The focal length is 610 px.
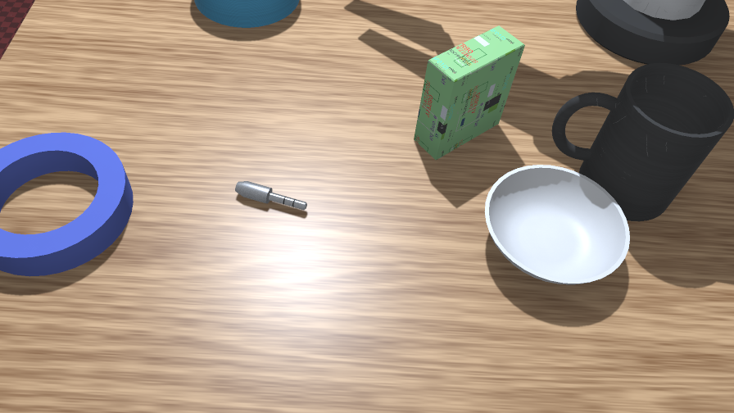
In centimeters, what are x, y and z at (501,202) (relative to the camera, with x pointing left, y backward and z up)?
(-10.3, -46.5, 0.3)

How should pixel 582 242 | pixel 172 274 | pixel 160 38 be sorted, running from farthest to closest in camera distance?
pixel 160 38 → pixel 582 242 → pixel 172 274

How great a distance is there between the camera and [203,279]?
42.6 centimetres

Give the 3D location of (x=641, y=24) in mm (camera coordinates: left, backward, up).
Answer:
(-261, -579, 174)

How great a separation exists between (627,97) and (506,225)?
4.89 inches

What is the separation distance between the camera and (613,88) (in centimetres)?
57.4

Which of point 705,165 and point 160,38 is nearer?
point 705,165

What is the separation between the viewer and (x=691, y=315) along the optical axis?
43.3 cm

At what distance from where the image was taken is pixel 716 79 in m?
0.59

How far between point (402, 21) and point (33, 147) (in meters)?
0.36

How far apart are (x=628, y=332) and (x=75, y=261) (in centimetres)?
38.7

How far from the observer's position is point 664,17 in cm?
58.5

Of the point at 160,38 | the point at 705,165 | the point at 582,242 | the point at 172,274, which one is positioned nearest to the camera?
the point at 172,274

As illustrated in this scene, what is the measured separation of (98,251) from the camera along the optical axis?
430 millimetres

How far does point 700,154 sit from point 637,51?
0.20 metres

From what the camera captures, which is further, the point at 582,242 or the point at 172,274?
the point at 582,242

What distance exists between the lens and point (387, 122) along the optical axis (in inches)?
20.81

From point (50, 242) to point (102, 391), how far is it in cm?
10.7

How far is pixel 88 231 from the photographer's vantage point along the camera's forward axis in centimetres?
41.5

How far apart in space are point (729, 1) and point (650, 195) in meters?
0.36

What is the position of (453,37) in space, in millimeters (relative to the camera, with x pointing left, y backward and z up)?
(-86, -605, 168)

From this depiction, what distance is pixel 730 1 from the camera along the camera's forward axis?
0.67 meters

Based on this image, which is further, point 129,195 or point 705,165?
point 705,165
